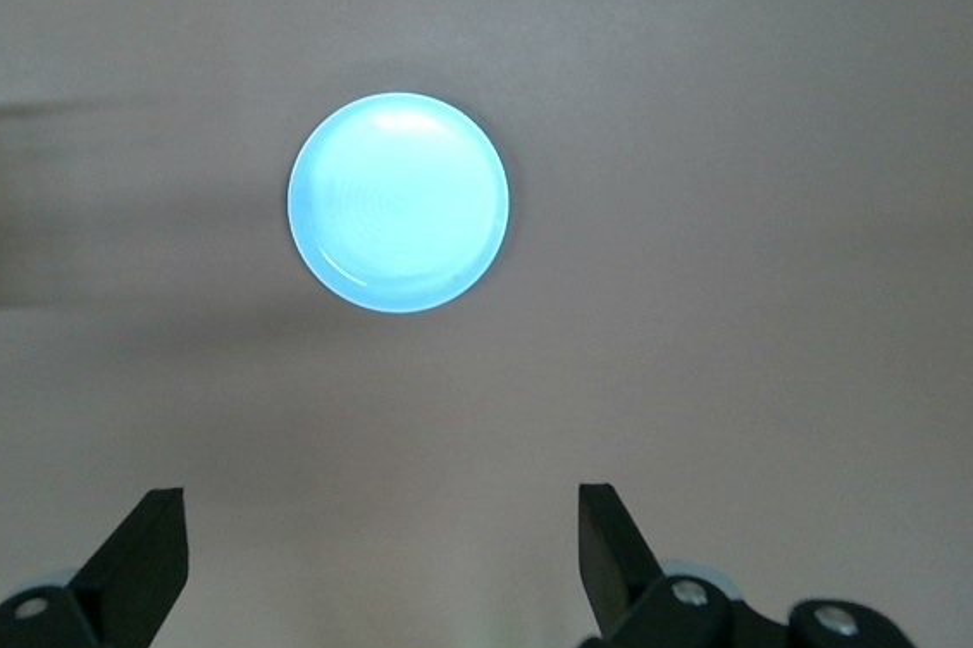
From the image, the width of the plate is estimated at 186 millimeters.
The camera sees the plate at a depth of 569 millimeters.
